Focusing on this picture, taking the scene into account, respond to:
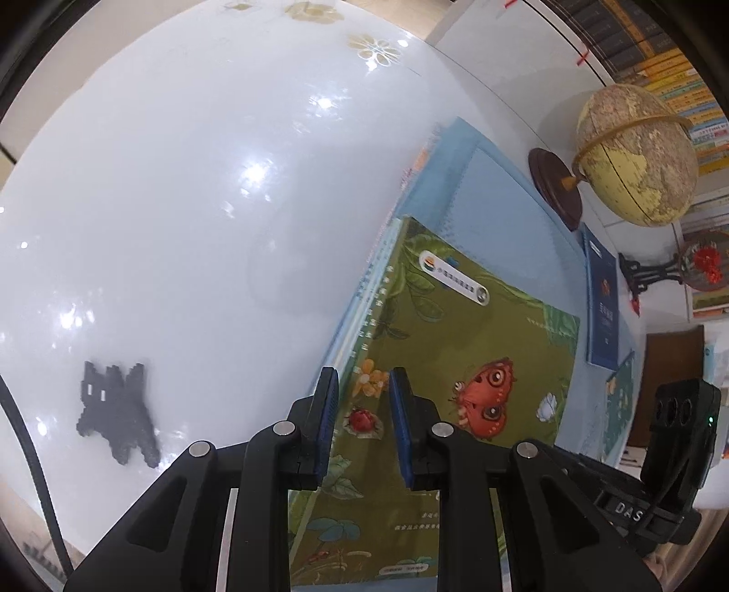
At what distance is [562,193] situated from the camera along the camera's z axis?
0.984 ft

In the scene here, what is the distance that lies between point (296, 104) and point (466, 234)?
0.609 feet

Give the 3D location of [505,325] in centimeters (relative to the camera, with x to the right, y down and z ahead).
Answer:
(8.3, 1.3, 14.5)

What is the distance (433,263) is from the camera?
139mm

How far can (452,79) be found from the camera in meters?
0.276

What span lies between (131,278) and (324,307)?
0.441 ft

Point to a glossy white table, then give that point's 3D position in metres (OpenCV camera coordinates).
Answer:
[160, 205], at (-0.138, -0.068, 0.148)

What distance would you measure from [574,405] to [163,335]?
43.9 cm

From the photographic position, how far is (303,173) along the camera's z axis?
0.187m

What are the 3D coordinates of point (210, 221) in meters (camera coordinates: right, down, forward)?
(-0.099, -0.055, 0.161)

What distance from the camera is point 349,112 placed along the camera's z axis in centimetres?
20.8

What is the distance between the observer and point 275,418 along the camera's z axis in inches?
6.32

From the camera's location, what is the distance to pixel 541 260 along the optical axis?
0.263 metres

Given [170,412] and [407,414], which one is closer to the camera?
[407,414]

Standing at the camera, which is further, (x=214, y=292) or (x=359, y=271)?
(x=359, y=271)

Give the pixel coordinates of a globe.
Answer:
(638, 155)

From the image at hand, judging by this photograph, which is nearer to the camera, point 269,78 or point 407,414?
point 407,414

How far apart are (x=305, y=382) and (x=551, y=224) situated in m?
0.334

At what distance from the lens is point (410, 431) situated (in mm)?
76
